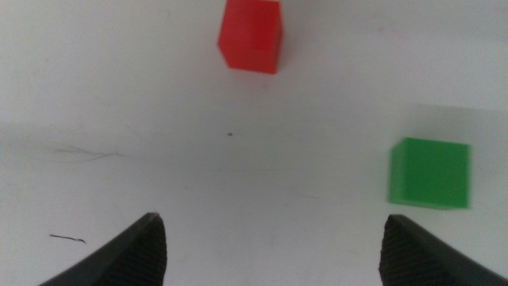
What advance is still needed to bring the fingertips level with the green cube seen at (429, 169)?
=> around 0.150 m
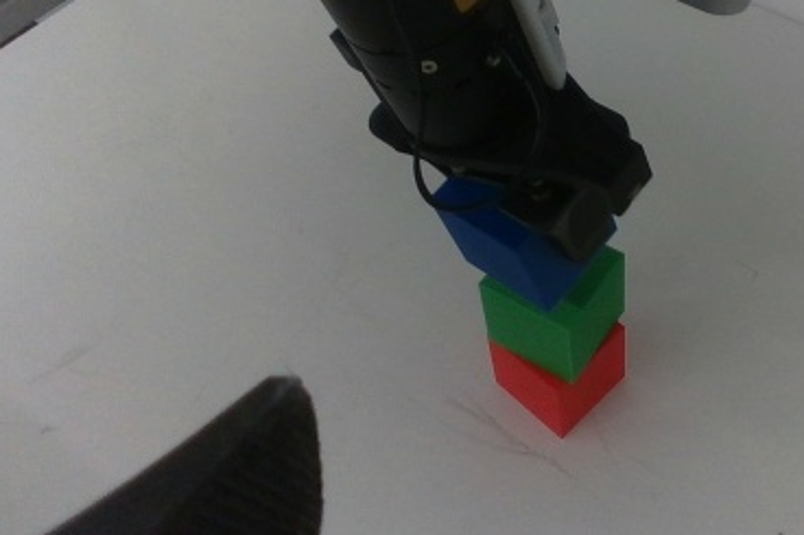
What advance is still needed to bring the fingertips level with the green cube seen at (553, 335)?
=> around 0.303 m
